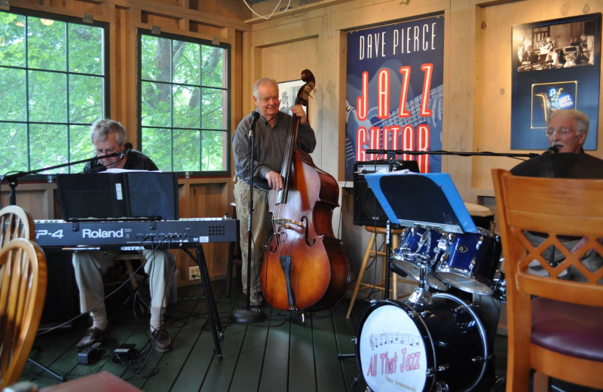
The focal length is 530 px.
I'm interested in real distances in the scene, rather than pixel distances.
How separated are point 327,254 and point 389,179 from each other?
0.96 m

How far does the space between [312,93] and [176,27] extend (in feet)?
4.44

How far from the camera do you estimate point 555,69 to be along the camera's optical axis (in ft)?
10.6

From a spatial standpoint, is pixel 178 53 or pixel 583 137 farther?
pixel 178 53

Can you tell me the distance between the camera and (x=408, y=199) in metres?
2.37

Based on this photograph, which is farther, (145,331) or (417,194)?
(145,331)

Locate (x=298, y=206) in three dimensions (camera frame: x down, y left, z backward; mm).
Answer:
(64, 21, -3334)

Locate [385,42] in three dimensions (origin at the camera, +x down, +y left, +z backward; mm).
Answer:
(-1198, -657, -4109)

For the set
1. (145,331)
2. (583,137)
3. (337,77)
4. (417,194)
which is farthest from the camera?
(337,77)

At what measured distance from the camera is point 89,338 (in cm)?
313

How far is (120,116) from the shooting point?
4348 mm

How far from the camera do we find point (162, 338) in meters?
3.12

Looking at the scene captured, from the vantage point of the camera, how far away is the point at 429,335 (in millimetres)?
2150

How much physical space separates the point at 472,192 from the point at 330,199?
988 millimetres

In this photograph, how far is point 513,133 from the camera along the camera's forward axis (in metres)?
3.44

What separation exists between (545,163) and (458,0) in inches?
65.0

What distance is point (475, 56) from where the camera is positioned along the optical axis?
353cm

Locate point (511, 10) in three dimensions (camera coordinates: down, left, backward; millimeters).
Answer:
(-1212, -1370, -3432)

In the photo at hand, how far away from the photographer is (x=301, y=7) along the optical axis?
4551 millimetres

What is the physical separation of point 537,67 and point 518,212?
224cm

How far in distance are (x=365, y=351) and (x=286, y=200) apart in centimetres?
123

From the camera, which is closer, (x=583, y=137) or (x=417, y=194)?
(x=417, y=194)

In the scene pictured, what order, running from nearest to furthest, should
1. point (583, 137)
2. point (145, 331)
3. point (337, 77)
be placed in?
point (583, 137)
point (145, 331)
point (337, 77)
